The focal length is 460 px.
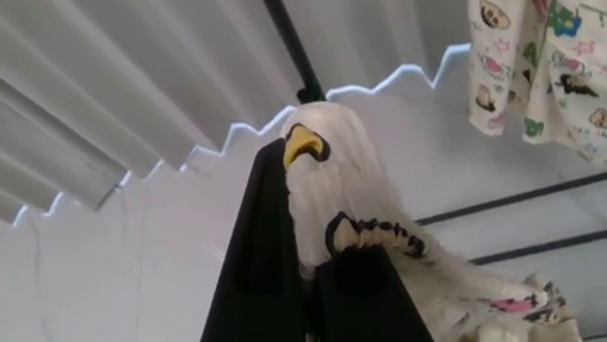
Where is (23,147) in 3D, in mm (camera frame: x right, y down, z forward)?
(-976, -80, 1478)

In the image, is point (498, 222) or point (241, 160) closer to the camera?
point (498, 222)

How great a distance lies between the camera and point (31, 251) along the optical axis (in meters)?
1.681

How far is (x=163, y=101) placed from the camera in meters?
1.426

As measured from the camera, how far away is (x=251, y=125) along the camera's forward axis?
160.7 cm

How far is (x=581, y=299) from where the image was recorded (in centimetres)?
109.8

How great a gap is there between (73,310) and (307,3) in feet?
4.172

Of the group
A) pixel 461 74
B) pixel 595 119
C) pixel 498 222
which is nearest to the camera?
pixel 595 119

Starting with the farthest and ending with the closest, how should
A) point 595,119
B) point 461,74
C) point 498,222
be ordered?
point 461,74 > point 498,222 > point 595,119

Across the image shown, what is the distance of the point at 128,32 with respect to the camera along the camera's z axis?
1189mm

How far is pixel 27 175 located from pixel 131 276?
0.581 metres

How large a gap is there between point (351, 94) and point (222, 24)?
51.6cm

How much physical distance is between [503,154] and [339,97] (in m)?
0.534

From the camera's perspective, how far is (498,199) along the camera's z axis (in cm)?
124.8

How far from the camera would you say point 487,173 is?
51.06 inches

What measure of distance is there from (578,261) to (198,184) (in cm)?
111.9

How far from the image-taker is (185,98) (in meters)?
1.430

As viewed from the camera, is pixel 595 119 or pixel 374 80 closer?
pixel 595 119

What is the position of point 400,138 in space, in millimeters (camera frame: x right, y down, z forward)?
(290, -101, 1425)

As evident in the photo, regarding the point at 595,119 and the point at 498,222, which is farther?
the point at 498,222

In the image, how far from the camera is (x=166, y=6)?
116.0 centimetres

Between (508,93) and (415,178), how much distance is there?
0.573 metres

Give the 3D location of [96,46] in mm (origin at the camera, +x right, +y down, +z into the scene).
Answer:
(-583, -349, 1213)
